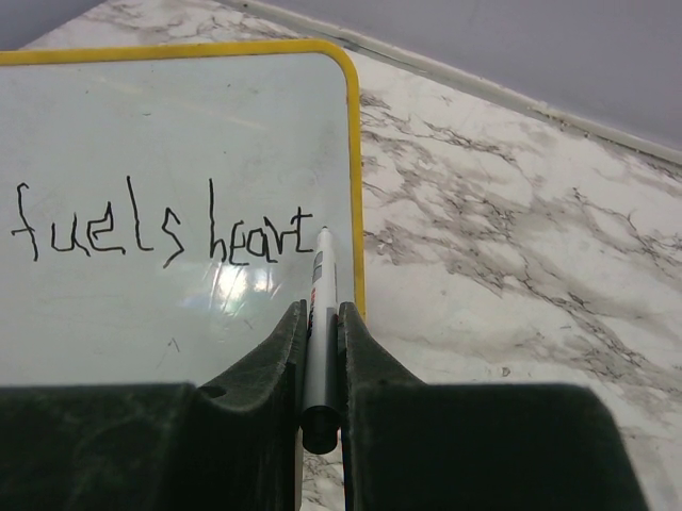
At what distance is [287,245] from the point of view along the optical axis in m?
0.225

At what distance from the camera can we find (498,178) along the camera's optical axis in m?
0.402

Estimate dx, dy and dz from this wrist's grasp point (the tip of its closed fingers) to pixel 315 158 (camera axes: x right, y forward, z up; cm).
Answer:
(-0.9, 6.1, 7.0)

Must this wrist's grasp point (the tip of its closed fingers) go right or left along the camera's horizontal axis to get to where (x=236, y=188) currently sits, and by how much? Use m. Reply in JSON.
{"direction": "left", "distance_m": 0.049}

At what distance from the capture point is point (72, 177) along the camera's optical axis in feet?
0.669

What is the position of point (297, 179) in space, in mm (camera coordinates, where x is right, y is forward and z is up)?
(-24, 213, 40)

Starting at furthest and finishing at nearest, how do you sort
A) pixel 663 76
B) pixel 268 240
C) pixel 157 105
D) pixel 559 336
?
pixel 663 76 → pixel 559 336 → pixel 268 240 → pixel 157 105

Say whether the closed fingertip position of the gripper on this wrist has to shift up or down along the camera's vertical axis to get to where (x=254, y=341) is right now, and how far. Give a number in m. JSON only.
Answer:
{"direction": "down", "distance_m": 0.029}

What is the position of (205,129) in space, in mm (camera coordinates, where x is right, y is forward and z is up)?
(-67, 201, 63)

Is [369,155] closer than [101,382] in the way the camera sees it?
No

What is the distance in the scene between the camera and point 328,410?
0.317ft

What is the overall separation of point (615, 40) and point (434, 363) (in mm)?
362

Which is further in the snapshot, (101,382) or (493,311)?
(493,311)

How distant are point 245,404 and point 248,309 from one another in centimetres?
17.7

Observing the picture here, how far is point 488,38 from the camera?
46.2cm

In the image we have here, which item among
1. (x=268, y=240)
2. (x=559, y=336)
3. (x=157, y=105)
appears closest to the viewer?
(x=157, y=105)

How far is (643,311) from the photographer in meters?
0.329

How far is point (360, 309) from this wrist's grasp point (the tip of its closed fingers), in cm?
9.2

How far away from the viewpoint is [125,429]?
3.2 cm

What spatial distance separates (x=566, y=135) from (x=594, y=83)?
6.5 centimetres

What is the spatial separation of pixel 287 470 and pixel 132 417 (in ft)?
0.184

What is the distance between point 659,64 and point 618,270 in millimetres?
214

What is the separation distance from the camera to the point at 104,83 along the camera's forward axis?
0.190 m

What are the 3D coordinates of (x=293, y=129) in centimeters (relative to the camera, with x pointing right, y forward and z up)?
(-2.5, 20.5, 6.3)

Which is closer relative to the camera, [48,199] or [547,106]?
[48,199]

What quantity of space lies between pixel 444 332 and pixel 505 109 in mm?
281

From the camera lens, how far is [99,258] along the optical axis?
21.9 cm
